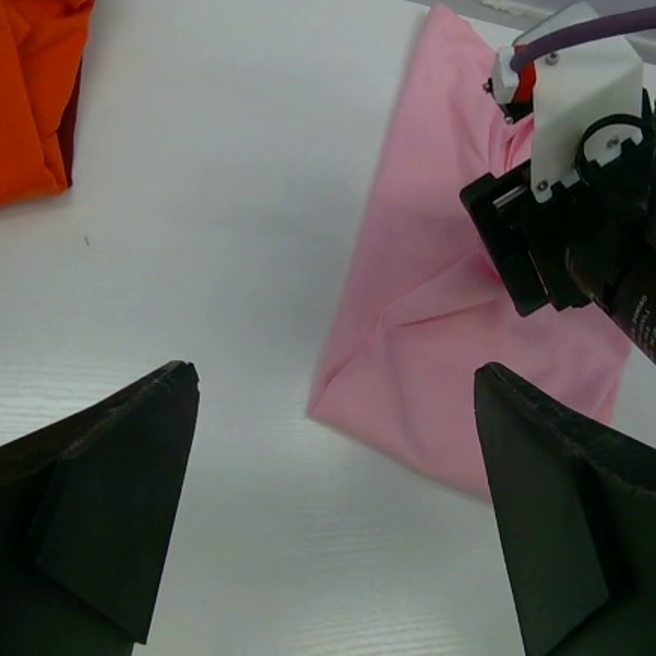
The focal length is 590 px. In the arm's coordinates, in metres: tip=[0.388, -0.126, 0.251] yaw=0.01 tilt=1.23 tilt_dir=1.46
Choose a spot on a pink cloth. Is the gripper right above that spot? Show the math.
Pink cloth: pixel (427, 312)
Going straight down, the gripper lands at: (227, 446)
Gap right in the picture ≈ 0.134 m
Gap up in the picture ≈ 0.096 m
Picture right, in the arm's axes = (cos(yaw), sin(yaw)) = (cos(0.01), sin(0.01)) = (1.000, 0.010)
Picture up, in the arm's axes = (-sin(yaw), cos(yaw)) = (-0.010, 1.000)
Move = gap right * picture right + gap up * picture up = 0.134 * (1.000, 0.010) + 0.096 * (-0.010, 1.000) = (0.133, 0.097) m
Goal = tip + move = (0.388, -0.126) + (0.133, 0.097) = (0.521, -0.029) m
Length of the move = sqrt(0.133^2 + 0.097^2) = 0.165 m
Lined up (within 0.02 m)? 0.165 >= 0.02, so no
